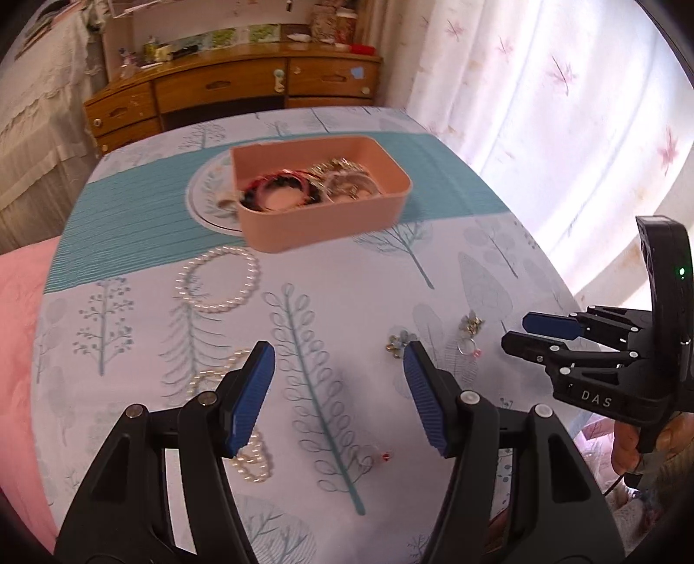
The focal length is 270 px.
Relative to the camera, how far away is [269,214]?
8.09 inches

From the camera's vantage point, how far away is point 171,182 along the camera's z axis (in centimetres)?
29.7

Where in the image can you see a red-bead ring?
(387, 456)

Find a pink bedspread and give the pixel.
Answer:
[18,326]

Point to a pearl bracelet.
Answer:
(219, 280)

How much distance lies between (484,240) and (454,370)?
6.81 inches

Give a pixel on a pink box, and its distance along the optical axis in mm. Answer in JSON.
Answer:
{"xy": [321, 208], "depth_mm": 221}

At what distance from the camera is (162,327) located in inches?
7.36

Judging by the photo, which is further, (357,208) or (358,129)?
(358,129)

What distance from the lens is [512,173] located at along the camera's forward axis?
402 mm

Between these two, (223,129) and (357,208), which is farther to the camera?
(223,129)

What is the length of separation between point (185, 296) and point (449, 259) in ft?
0.851

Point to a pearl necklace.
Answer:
(252,457)

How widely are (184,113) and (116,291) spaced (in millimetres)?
886

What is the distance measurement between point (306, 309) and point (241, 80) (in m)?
0.912

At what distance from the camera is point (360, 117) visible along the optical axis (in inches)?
18.01

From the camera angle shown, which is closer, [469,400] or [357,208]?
[469,400]

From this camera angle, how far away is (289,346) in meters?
0.195

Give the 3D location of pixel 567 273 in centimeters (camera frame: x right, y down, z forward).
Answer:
(38.4, 0.2, 33.0)

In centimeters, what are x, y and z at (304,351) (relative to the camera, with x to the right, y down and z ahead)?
(-2.7, 5.9, 19.4)

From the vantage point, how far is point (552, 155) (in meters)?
0.307

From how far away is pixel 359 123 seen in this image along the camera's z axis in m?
0.440
